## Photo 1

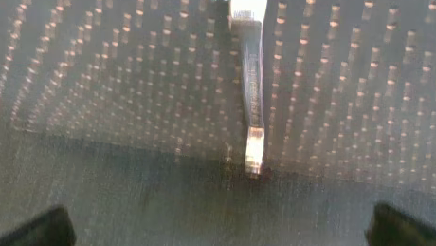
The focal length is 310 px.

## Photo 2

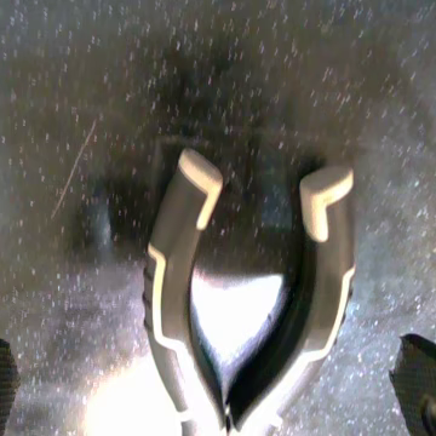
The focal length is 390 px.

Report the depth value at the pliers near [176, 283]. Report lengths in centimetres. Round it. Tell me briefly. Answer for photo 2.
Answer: The camera is 10cm from the pliers near [176, 283].
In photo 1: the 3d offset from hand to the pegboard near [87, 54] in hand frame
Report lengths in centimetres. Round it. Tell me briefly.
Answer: The pegboard near [87, 54] is 10cm left, 1cm up and 13cm forward.
